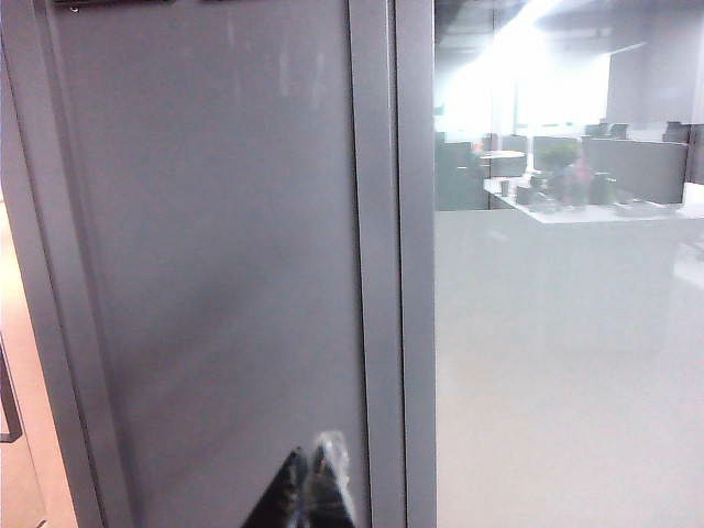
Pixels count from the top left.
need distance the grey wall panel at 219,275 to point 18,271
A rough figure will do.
15cm.
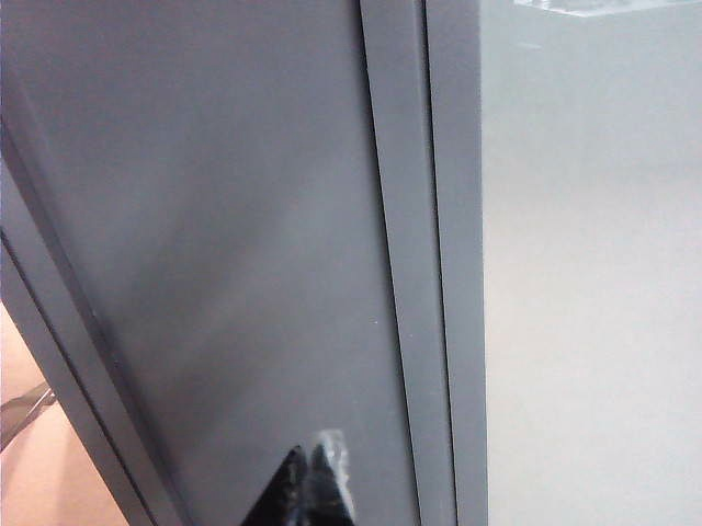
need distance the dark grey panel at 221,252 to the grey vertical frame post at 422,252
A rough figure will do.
13cm.
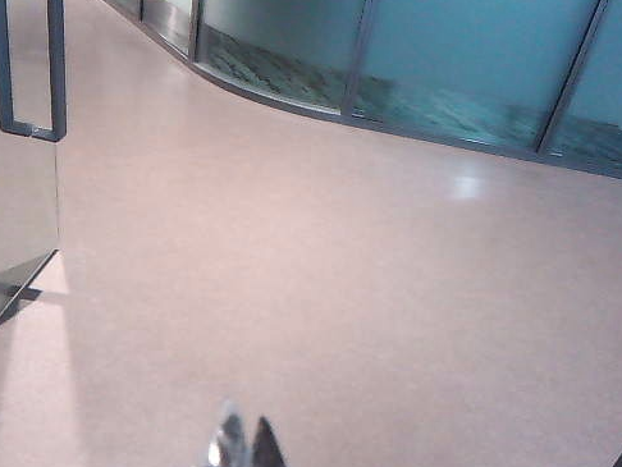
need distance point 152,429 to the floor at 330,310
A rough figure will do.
55cm.
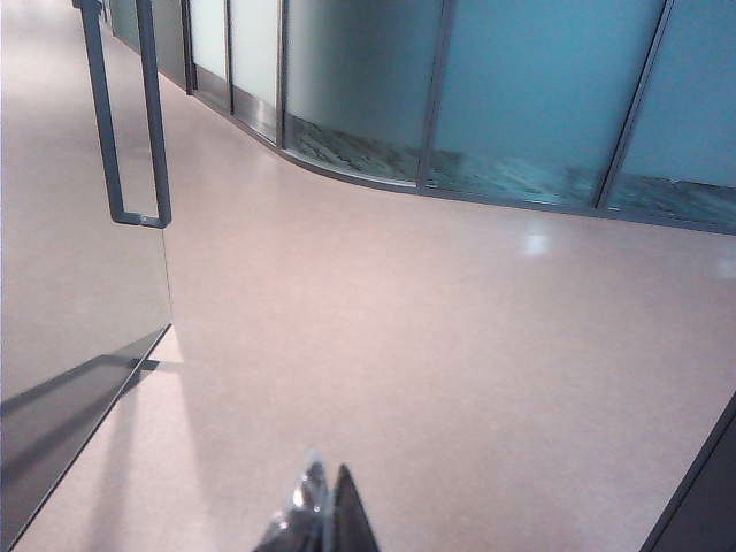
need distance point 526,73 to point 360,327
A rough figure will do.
164cm.
